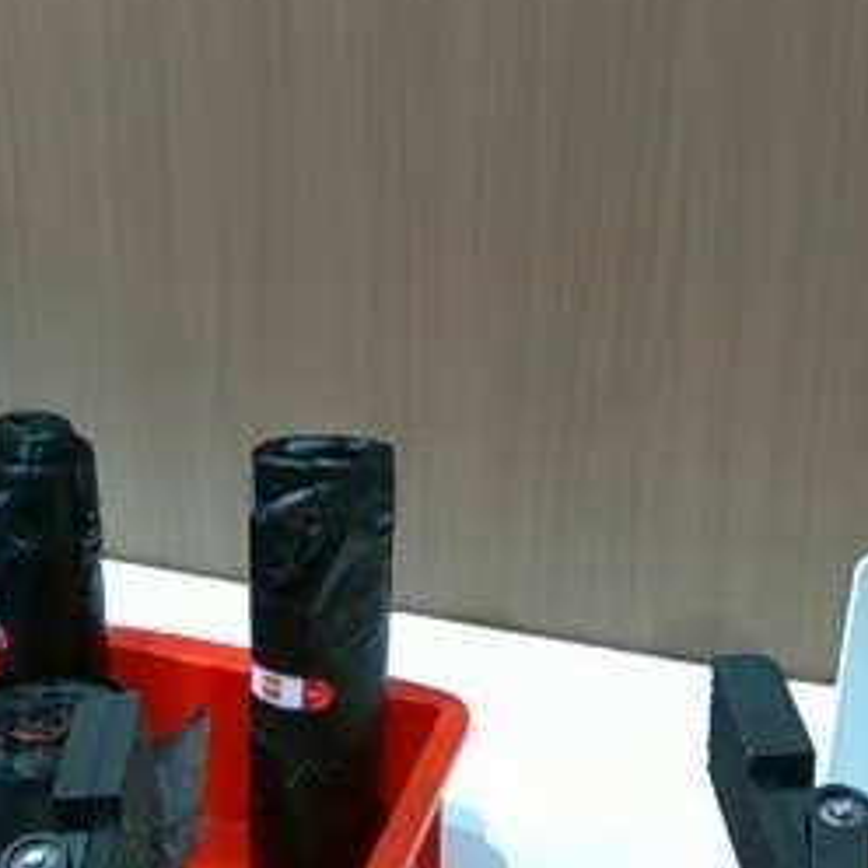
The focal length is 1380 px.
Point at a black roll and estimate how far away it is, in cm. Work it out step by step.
Location: (323, 491)
Opposite edges: (253, 689), (383, 689)
Size in pixels = 383 - 253 = 130 px
Actual size: about 4.1 cm
Distance from the camera = focal length * actual size / size in pixels = 1380 * 4.1 / 130 = 43.5 cm
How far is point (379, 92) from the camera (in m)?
0.58
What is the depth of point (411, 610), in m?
0.66
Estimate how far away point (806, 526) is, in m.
0.58
